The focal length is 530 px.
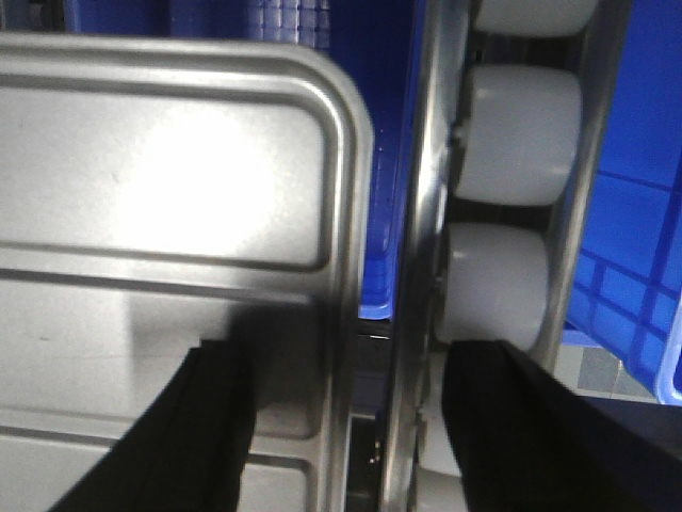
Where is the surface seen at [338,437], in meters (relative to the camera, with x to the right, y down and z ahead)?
(-0.001, 0.046, 0.122)

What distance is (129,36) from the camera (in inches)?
3.76

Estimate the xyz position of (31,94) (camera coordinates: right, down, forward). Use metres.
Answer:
(-0.060, -0.028, 0.103)

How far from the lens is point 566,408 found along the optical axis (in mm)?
83

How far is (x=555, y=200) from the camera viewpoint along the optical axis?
4.27 inches

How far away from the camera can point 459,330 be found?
0.112 metres

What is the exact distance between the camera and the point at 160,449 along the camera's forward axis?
0.246 feet

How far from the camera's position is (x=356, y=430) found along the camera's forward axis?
15.8 centimetres

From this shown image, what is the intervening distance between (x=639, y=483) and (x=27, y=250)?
0.118 m

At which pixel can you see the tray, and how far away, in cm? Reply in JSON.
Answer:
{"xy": [161, 181], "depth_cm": 10.6}

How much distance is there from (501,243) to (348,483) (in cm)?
7.5

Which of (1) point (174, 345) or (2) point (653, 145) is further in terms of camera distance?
(2) point (653, 145)

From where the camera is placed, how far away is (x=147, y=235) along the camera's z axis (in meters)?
0.110

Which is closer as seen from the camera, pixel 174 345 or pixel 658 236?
pixel 174 345

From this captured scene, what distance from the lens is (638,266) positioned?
36.8cm

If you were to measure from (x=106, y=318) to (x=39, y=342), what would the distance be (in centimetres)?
1.8

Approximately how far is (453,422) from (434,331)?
0.070 feet

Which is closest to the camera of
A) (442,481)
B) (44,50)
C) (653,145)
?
(44,50)
